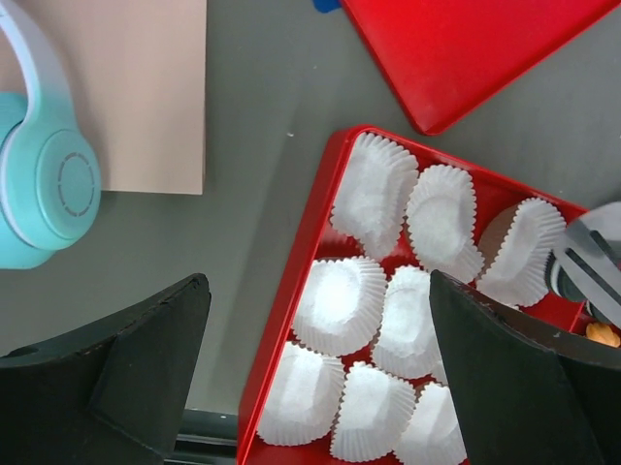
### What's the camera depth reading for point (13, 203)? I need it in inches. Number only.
6.6

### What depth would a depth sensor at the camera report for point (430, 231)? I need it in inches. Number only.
11.7

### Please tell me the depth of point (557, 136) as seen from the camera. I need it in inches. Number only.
11.9

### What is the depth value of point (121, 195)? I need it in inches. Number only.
10.3

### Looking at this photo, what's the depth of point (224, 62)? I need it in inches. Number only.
10.0

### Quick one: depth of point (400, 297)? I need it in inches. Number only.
12.0

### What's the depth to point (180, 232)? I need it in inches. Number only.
10.7

